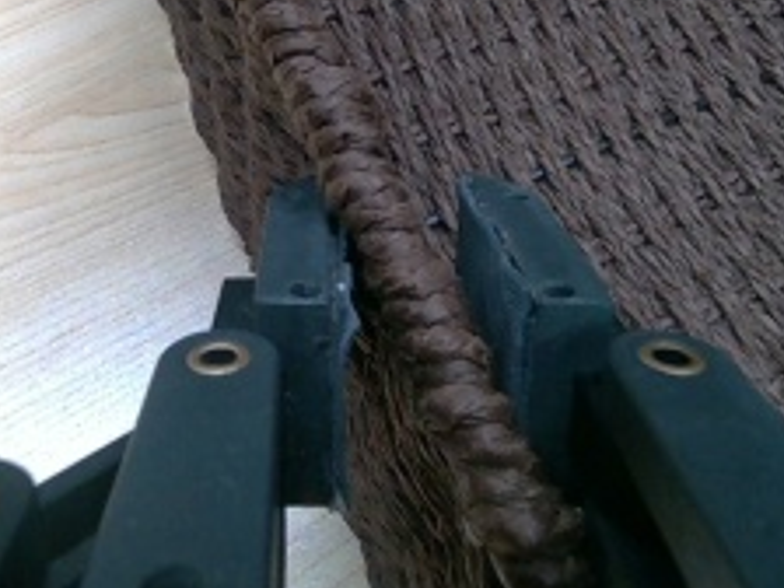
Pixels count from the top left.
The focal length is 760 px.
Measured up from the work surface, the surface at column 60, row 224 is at 0.0 centimetres.
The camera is 19.5 centimetres above the work surface.
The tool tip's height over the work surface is 9.0 centimetres.
